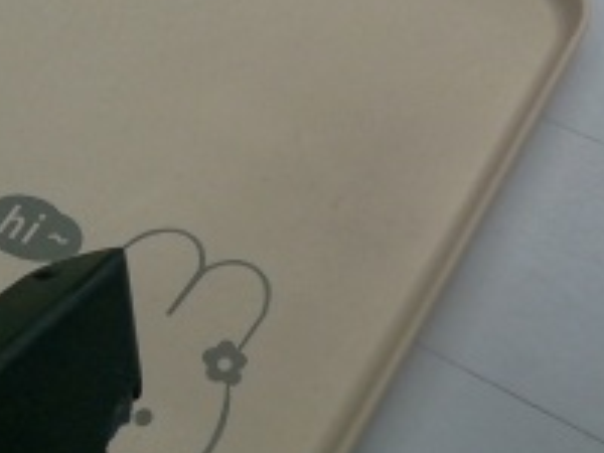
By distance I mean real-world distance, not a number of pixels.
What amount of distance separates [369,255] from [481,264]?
33 millimetres

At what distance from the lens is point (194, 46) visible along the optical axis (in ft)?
0.775

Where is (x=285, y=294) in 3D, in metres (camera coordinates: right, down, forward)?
(-0.004, 0.019, 0.191)

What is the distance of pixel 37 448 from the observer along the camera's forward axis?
0.241ft

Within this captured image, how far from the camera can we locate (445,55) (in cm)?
22.4

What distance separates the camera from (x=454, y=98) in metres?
0.216

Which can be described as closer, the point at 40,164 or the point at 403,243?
the point at 403,243

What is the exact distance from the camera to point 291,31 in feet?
0.770

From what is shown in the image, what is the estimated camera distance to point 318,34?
233 millimetres

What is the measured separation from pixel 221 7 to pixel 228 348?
127 millimetres

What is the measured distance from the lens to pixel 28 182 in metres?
0.216

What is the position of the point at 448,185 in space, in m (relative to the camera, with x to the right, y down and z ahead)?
(0.046, -0.013, 0.201)

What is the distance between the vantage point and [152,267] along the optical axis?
0.199 m

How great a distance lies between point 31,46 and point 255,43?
0.254 feet

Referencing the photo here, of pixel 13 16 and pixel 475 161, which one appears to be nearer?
pixel 475 161

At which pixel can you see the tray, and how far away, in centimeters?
(209,46), 23.5 centimeters

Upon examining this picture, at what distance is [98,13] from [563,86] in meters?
0.167

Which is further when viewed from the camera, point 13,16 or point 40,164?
point 13,16
